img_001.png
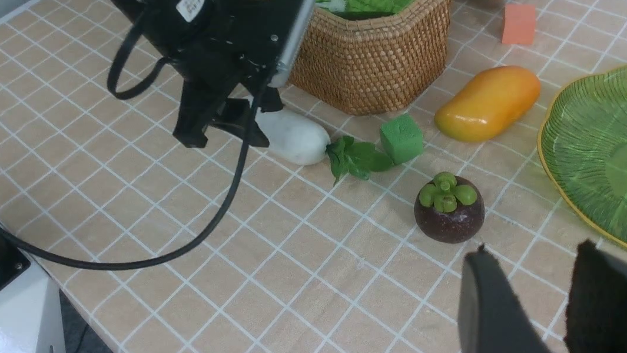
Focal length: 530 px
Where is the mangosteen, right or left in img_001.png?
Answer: right
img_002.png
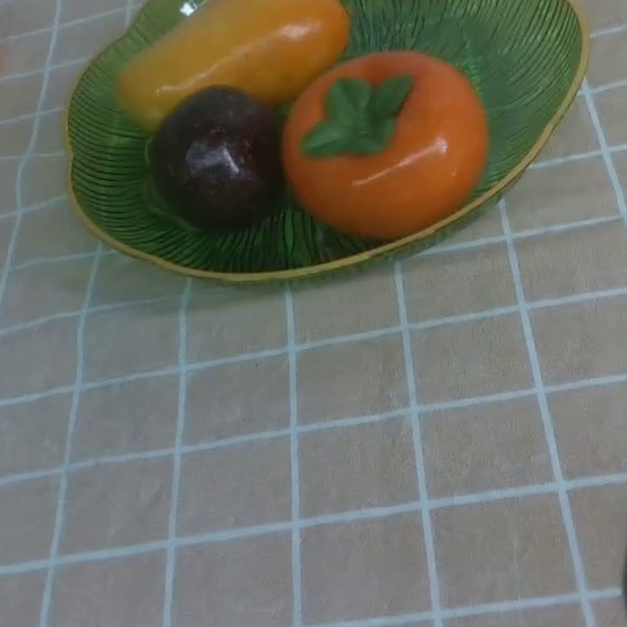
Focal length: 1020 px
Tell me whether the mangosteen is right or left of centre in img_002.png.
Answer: left
